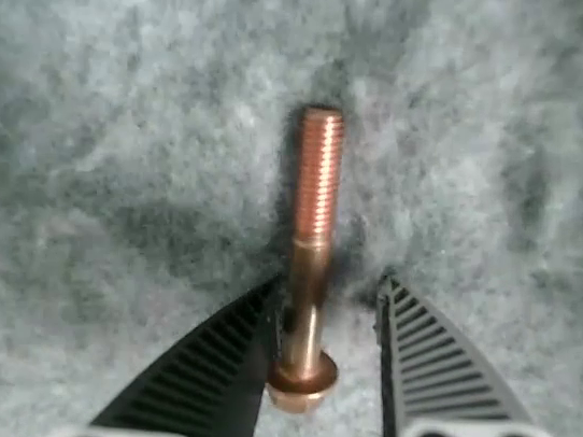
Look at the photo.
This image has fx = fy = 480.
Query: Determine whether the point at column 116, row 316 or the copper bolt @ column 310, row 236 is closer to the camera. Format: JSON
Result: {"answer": "copper bolt @ column 310, row 236"}
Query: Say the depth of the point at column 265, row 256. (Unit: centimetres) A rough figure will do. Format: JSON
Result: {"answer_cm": 12}
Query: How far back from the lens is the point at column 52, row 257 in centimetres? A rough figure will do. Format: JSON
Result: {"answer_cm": 12}
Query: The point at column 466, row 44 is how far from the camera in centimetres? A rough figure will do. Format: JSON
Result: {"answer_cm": 9}
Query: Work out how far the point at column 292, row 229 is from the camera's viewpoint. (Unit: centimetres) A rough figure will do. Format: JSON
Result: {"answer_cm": 11}
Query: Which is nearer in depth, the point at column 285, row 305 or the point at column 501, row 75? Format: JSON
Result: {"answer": "point at column 501, row 75"}
